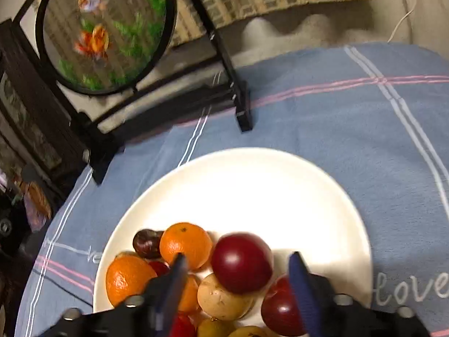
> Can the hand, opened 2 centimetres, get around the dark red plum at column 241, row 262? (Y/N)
N
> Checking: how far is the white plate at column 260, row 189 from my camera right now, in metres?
about 0.211 metres
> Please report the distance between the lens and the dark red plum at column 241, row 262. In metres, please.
about 0.124 metres
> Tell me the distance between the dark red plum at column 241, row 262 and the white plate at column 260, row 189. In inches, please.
about 4.0 inches
